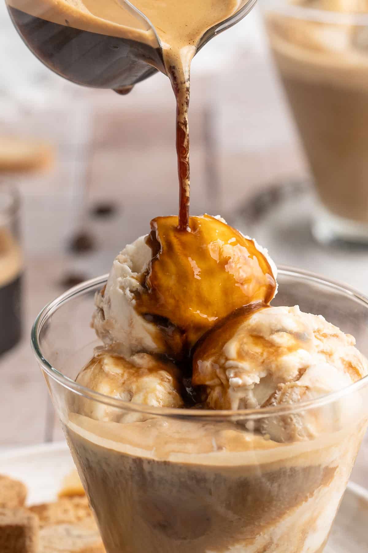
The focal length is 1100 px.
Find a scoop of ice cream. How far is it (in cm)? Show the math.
Pixel: (180, 284)
Endpoints: (93, 326), (259, 246)
Apparent size = sqrt((259 - 93)^2 + (326 - 246)^2) = 184 px
Physical size: about 4.8 cm
Depth = focal length * physical size / apparent size = 1100 * 4.8 / 184 = 28.7 cm
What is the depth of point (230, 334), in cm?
27.8
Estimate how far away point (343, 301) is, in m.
0.31
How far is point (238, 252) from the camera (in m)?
0.29
